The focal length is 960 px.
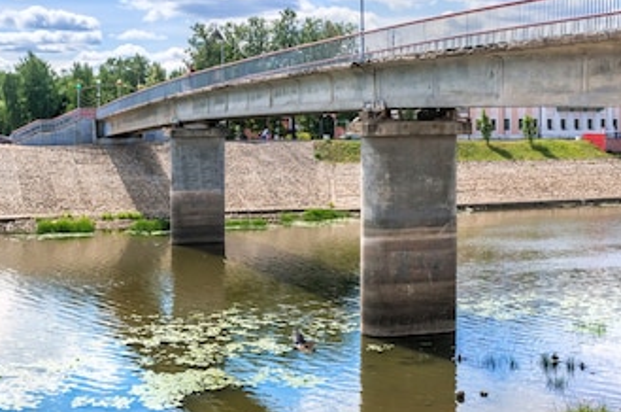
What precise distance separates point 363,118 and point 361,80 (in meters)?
2.73

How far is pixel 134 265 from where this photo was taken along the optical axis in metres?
44.2

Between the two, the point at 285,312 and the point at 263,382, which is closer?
the point at 263,382

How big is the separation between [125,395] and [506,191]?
196 ft

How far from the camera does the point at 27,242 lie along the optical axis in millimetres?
51423

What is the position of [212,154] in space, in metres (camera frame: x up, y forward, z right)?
(3.03, 55.46, -5.72)

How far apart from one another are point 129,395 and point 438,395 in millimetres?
7214

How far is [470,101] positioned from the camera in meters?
27.6

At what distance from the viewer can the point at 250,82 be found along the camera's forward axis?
137ft

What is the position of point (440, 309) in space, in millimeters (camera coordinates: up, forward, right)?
(-3062, 29151, 3840)

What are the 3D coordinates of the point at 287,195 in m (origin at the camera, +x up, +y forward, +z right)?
(0.75, 69.20, -1.66)

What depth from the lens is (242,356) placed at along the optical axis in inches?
1026

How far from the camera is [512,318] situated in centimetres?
3087

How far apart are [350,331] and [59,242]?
2705 cm

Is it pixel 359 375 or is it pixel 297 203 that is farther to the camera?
pixel 297 203

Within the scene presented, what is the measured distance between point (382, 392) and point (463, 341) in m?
5.72

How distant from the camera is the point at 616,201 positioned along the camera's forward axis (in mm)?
80227

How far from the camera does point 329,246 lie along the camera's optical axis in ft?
164

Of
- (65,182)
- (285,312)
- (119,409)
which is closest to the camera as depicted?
(119,409)

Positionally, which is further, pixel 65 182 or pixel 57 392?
pixel 65 182

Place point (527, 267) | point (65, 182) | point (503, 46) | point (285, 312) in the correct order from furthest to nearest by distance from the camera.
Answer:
1. point (65, 182)
2. point (527, 267)
3. point (285, 312)
4. point (503, 46)

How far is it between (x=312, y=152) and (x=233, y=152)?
7.72m

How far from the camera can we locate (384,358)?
26.2 meters
